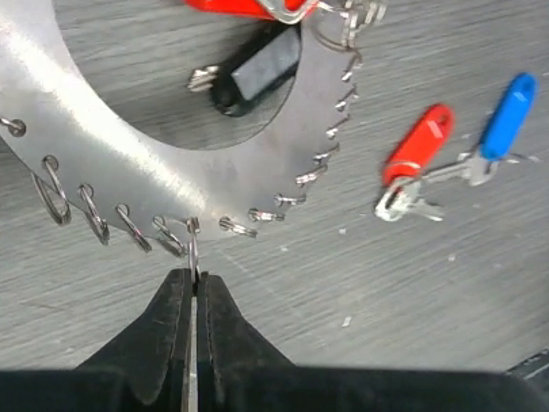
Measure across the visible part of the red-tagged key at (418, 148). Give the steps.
Actual size ≈ 4.3 cm
Opposite edges: (397, 176), (450, 108)
Apparent size = √((450 − 397)² + (176 − 108)²) = 86 px
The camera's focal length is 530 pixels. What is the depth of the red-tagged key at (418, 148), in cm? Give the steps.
Depth = focal length × actual size / apparent size = 530 × 4.3 / 86 = 26.5 cm
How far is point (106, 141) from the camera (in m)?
0.139
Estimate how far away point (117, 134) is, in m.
0.140
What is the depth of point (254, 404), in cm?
3.4
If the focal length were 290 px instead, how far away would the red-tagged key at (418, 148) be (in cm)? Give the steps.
Depth = focal length × actual size / apparent size = 290 × 4.3 / 86 = 14.5 cm
